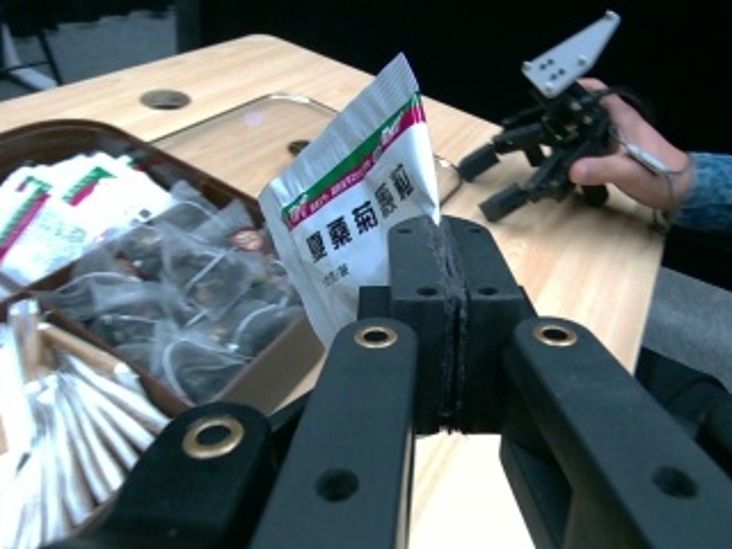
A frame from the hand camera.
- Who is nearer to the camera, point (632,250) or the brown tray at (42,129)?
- The brown tray at (42,129) is closest.
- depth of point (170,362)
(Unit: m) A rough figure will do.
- Around 0.24 m.
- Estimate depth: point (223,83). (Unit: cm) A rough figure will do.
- I'd say 59 cm.
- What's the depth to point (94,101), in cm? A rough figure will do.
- It's about 52 cm away.
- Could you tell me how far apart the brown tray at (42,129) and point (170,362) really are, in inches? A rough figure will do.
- Just about 9 in.
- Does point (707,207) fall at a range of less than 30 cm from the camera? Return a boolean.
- false
